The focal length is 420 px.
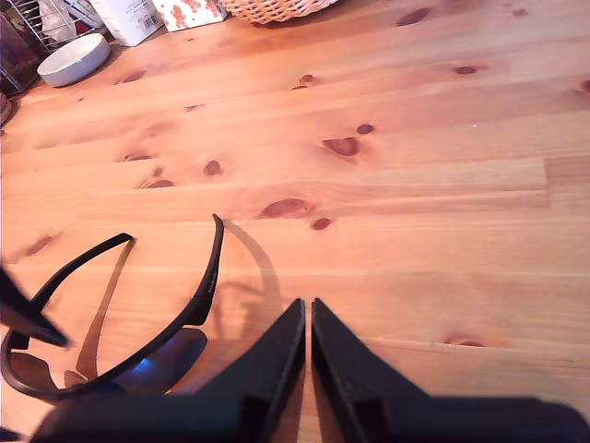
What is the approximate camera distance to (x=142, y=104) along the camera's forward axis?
22.52 inches

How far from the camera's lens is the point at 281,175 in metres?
0.37

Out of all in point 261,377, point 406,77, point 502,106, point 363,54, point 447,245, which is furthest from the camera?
point 363,54

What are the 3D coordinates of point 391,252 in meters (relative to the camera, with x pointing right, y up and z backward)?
(0.061, -0.019, -0.282)

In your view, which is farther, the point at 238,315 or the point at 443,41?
the point at 443,41

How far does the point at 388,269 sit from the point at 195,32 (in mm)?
596

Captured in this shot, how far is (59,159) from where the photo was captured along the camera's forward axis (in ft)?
1.76

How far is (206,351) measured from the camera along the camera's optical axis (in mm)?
277

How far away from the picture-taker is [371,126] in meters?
0.38

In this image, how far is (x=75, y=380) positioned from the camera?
29.5 centimetres

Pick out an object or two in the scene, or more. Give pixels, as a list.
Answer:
- tan wicker basket [266,8]

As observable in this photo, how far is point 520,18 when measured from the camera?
0.42 meters

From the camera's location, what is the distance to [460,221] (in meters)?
0.28

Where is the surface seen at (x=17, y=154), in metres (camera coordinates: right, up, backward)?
(-0.401, 0.098, -0.592)

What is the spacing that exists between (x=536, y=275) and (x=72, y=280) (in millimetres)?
359

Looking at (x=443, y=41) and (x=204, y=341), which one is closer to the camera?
(x=204, y=341)

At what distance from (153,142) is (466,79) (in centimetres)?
34.3

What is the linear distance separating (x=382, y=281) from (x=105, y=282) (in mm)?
233
